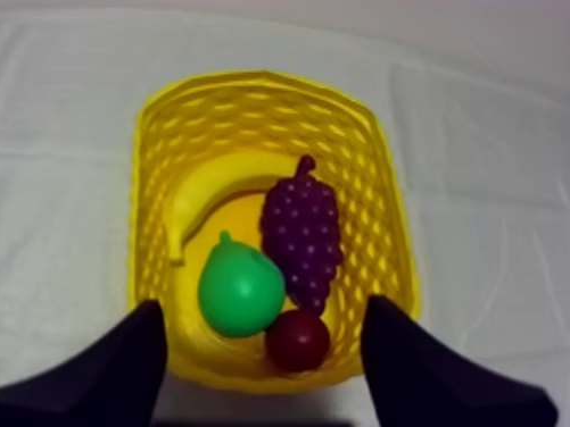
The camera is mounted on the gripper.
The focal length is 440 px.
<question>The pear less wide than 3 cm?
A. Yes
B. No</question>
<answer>B</answer>
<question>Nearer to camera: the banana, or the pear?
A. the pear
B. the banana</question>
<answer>A</answer>
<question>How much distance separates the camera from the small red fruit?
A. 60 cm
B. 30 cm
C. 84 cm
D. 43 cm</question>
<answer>B</answer>
